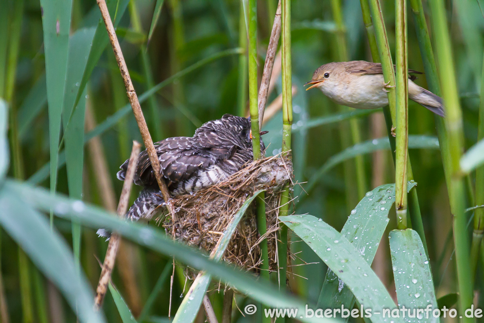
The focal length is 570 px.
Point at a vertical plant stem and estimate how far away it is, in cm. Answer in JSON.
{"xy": [111, 206], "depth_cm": 58.2}
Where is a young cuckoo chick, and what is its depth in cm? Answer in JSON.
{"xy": [193, 162], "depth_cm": 49.2}
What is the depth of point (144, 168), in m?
0.491
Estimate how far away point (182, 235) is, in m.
0.446
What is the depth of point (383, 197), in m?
0.358
